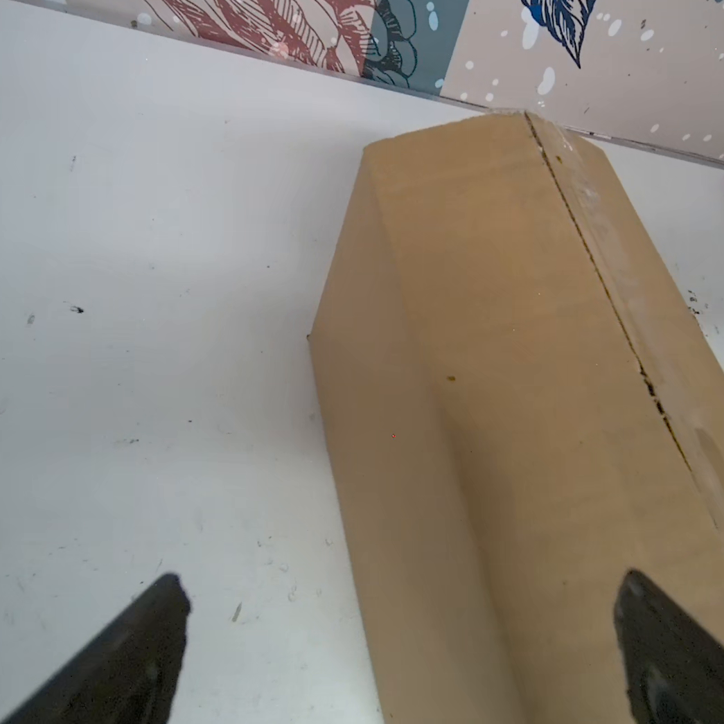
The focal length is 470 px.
[request] lateral offset of the box at (546, 449) from the gripper fingers, in millimetres? No need to be exact. Don't use digits.
[reply] right by forty-seven millimetres
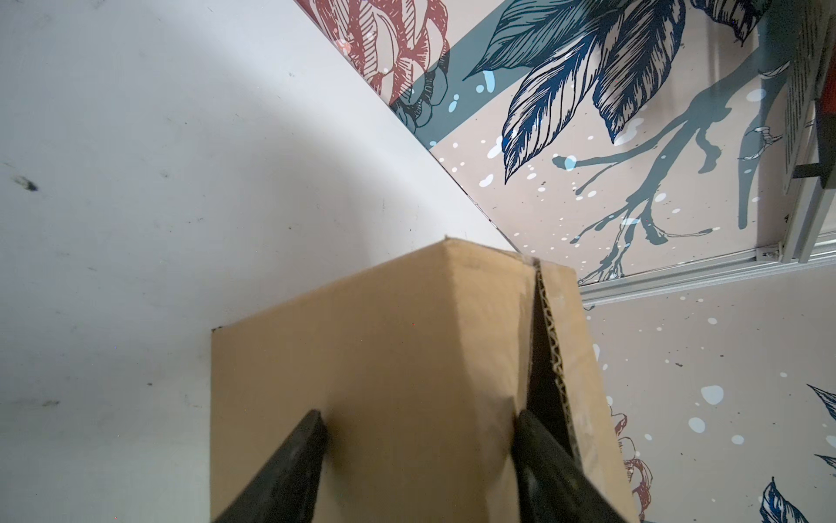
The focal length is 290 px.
[request] lateral offset of the box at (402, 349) from the gripper fingers, in millimetres? No need to be exact. Don't use digits.
[reply] left by three millimetres
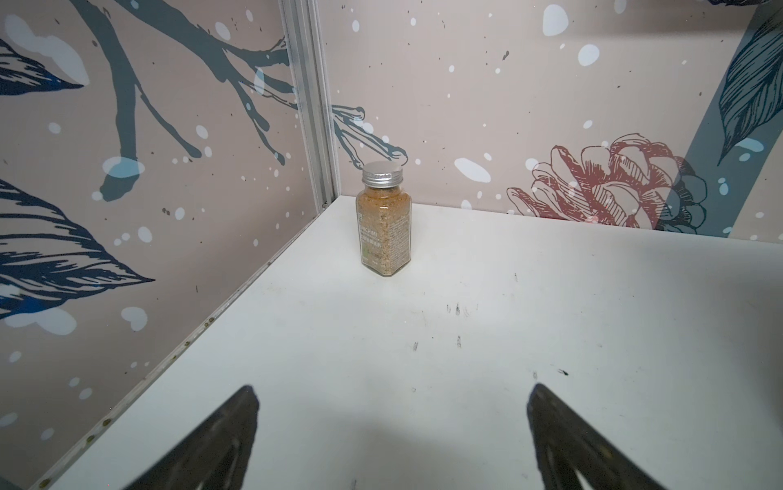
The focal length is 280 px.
[request] lateral offset of the brown spice jar from the gripper fingers, in millimetres? No need to be exact. Don't use digits.
[reply] left by five millimetres
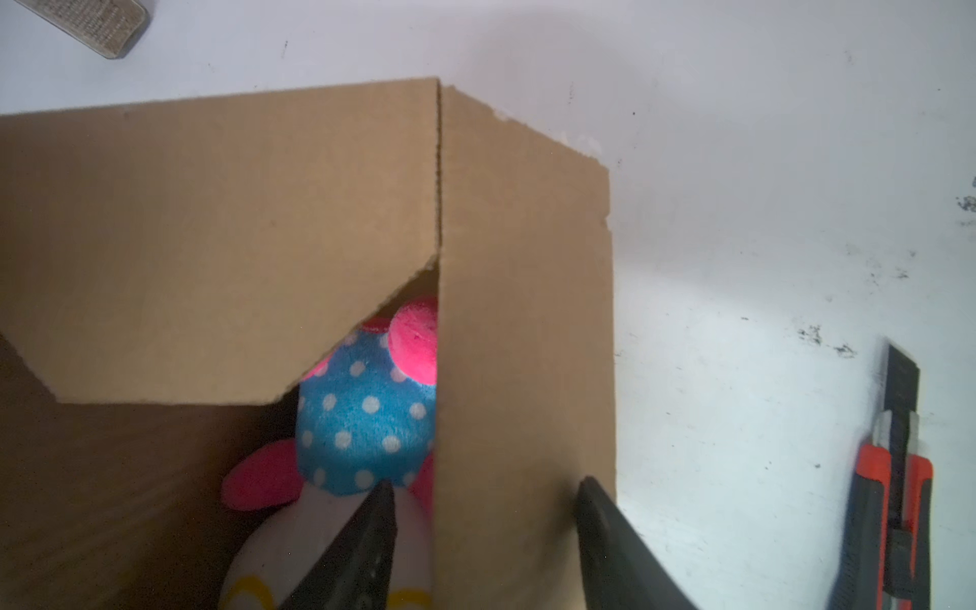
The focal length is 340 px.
[request] lateral offset of the box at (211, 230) from the gripper fingers, in millimetres? No need to be exact. Don't use digits.
[reply] left by fifty-eight millimetres
